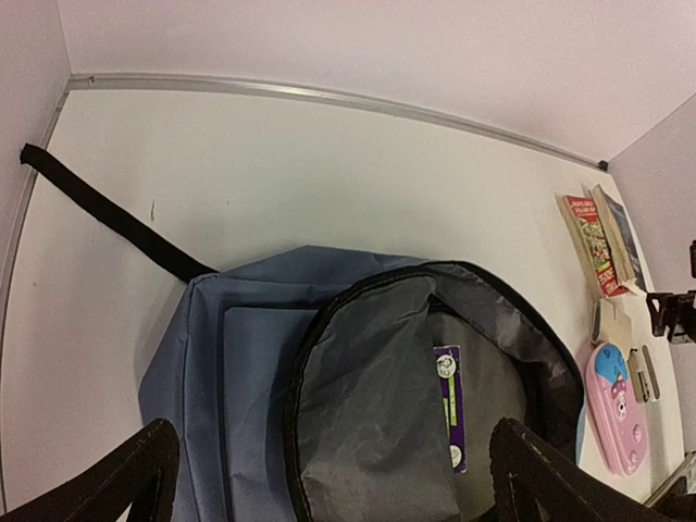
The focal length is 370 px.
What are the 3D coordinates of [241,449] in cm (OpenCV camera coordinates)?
(-7.2, 14.5, 24.3)

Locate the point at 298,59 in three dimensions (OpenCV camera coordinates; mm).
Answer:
(-57, -275, 472)

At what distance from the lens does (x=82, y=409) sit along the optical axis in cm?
25.8

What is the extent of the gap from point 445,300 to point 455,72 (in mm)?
363

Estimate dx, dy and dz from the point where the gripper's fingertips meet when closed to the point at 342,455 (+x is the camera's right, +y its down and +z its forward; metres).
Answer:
(0.002, 0.090, 0.143)

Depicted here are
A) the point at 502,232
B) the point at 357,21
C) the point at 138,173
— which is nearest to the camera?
the point at 138,173

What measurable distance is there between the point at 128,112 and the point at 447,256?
0.45m

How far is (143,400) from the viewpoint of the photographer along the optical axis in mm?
236

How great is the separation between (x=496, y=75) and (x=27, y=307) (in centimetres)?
70.6

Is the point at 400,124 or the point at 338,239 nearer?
the point at 338,239

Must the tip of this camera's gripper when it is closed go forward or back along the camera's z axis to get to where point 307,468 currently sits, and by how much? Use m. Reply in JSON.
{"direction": "forward", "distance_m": 0.131}

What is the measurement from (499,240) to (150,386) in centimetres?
46.7

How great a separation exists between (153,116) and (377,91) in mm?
336

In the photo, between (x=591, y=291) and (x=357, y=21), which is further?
(x=591, y=291)

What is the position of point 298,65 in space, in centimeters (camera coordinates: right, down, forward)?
(-5.8, -27.0, 48.2)

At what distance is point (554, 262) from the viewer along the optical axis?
0.52 metres

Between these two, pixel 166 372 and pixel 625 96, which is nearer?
pixel 166 372

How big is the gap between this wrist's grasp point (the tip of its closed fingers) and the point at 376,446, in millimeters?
182

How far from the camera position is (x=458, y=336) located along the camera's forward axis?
383mm

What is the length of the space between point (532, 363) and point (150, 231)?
436 mm

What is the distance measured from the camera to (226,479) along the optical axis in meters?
0.23

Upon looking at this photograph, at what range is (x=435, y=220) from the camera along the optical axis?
1.549 ft

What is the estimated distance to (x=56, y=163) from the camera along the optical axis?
1.104 ft

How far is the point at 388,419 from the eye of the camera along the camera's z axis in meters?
0.26

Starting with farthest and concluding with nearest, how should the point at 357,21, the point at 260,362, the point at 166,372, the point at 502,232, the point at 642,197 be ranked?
the point at 642,197, the point at 502,232, the point at 357,21, the point at 260,362, the point at 166,372

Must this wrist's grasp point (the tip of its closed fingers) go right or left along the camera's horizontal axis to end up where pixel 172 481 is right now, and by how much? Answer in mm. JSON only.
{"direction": "left", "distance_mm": 48}

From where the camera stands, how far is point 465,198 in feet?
1.67
